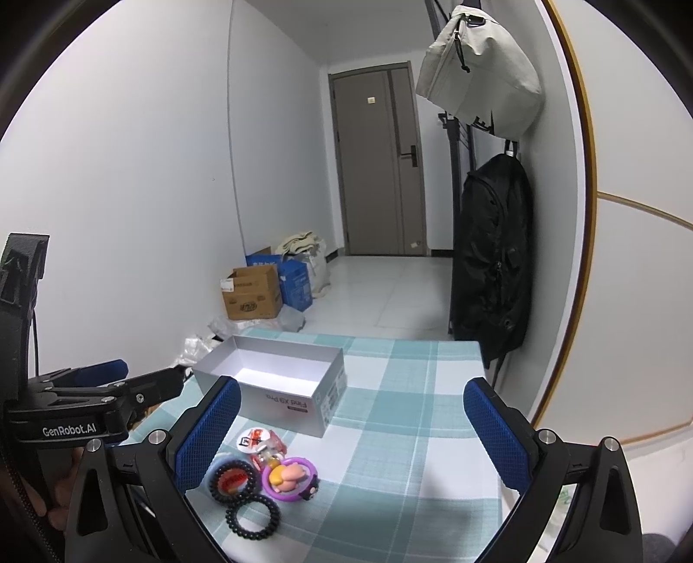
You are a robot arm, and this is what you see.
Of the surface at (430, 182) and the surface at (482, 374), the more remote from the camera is the surface at (430, 182).
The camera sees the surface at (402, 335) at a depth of 1.253 m.
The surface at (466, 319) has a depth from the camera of 0.549 m.
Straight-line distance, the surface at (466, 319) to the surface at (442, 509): 0.441 m.
